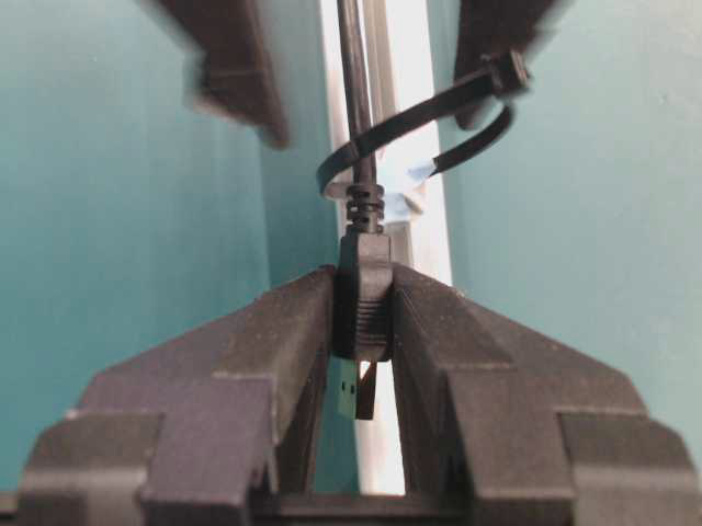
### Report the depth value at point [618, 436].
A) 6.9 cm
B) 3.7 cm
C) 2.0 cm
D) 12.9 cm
A

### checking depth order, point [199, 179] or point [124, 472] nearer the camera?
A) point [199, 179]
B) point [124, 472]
B

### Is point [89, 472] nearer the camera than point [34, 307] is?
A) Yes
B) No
A

